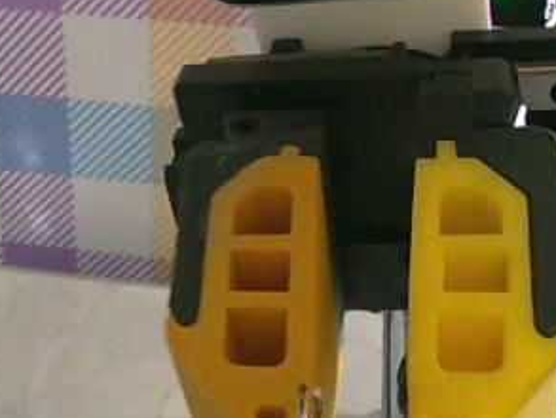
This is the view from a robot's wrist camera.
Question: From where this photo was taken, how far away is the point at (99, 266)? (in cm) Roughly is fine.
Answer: 86 centimeters.

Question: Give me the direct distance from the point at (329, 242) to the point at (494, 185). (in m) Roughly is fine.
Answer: 0.03 meters.

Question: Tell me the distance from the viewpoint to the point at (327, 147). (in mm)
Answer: 152 millimeters.

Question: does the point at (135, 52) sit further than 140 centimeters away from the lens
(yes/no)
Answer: No.

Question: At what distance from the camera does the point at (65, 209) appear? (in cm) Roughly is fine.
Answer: 83 centimeters.

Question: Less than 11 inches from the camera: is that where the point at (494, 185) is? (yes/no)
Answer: Yes.

